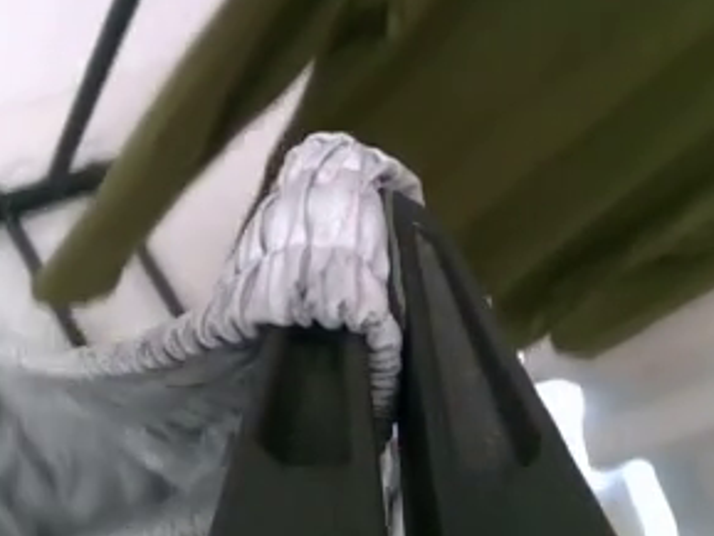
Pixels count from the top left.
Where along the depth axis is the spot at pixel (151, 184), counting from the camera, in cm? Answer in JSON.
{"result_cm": 54.8}

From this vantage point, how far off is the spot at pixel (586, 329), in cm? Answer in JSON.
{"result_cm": 68.9}

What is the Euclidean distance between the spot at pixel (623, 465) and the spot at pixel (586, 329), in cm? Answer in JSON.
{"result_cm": 70.6}

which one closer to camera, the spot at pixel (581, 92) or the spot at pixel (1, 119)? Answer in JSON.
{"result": "spot at pixel (581, 92)"}

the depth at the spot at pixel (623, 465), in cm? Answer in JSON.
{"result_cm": 130.6}

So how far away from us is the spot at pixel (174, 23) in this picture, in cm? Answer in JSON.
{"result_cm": 130.4}

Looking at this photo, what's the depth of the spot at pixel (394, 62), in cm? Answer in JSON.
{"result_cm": 46.0}

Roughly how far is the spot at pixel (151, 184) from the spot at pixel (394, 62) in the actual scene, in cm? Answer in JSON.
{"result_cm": 19.5}

